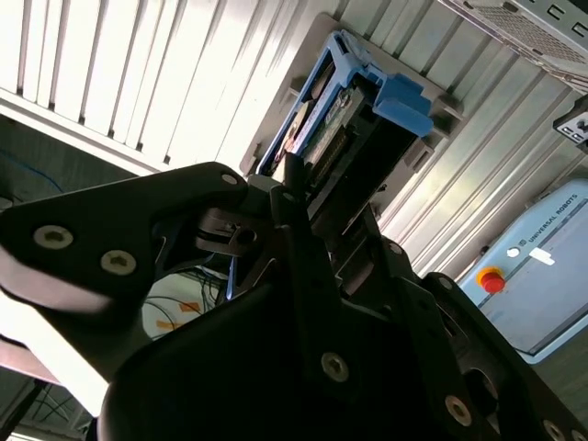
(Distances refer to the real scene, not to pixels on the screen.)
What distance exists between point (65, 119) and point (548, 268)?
702 mm

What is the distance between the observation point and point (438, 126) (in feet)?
1.367

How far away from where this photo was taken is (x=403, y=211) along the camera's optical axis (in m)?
0.516

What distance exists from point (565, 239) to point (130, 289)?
58.6 centimetres

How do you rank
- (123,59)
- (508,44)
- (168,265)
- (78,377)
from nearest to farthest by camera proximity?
(78,377)
(168,265)
(508,44)
(123,59)

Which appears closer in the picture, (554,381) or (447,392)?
(447,392)

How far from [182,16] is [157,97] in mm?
101

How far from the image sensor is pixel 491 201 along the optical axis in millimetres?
500

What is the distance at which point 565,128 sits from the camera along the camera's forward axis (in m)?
0.321

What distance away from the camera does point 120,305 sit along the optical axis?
0.216ft

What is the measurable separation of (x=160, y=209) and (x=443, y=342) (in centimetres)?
7.4

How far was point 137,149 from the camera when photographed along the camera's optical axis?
495 mm

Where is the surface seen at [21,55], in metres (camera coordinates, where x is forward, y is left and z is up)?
(0.436, 0.329, 0.197)

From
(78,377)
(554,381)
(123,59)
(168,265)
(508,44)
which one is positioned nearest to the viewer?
(78,377)

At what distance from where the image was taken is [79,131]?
484 mm

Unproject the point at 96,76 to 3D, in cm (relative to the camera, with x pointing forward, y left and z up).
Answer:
(44.4, 24.1, 17.5)

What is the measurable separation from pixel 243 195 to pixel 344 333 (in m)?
0.054

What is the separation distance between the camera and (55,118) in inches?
18.70

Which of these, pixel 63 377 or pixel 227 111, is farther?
pixel 227 111

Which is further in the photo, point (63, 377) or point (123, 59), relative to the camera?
point (123, 59)

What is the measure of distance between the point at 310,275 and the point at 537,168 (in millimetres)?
504

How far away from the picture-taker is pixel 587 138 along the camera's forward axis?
32.3 cm

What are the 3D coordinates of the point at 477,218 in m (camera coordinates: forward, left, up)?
(0.514, -0.262, 0.000)
